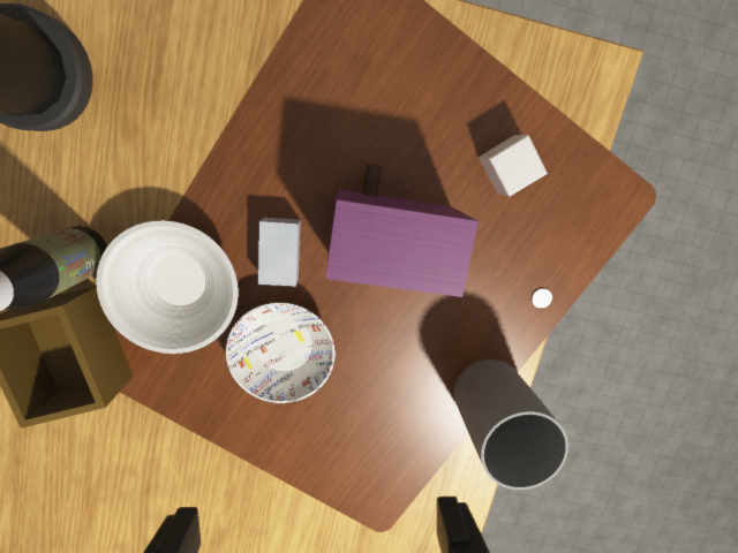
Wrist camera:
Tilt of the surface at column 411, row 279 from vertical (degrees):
90 degrees
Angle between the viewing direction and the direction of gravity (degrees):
15 degrees
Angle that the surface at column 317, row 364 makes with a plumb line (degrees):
45 degrees
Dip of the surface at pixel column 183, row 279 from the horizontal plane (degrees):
0 degrees
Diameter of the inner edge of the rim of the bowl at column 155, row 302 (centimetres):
11 cm
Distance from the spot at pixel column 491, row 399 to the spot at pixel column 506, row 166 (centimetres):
19 cm
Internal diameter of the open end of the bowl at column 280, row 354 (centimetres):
9 cm
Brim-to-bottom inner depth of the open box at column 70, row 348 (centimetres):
5 cm
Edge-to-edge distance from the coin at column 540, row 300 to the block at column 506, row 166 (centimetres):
10 cm
